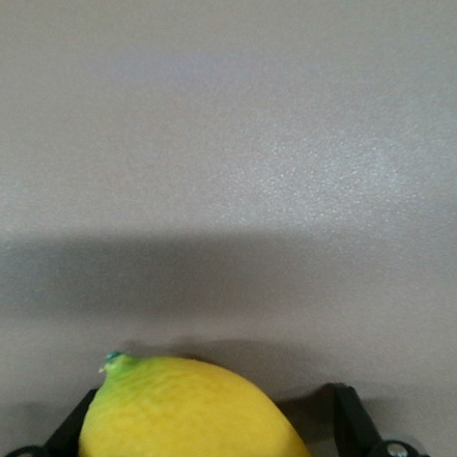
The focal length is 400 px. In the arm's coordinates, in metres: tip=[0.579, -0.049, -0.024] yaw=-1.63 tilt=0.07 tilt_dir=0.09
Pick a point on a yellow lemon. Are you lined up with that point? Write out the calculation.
Yellow lemon: at (191, 429)
Going straight down, the gripper lands at: (223, 396)
Offset right in the image ~ -0.006 m
Offset up in the image ~ 0.013 m (measured in the arm's xy plane; from this camera angle, the point appears below the landing spot)
Image right, in the arm's axes = (cos(yaw), sin(yaw)) = (cos(-1.63), sin(-1.63)) = (-0.059, -0.998)
Image up, in the arm's axes = (-sin(yaw), cos(yaw)) = (0.998, -0.059)
Move = offset right * image right + offset up * image up = -0.006 * (-0.059, -0.998) + 0.013 * (0.998, -0.059) = (0.013, 0.005) m
Target = tip + move = (0.579, -0.049) + (0.013, 0.005) = (0.592, -0.044) m
Length of the move = sqrt(0.013**2 + 0.005**2) = 0.014 m
Lined up (within 0.02 m)? 0.014 < 0.02, so yes
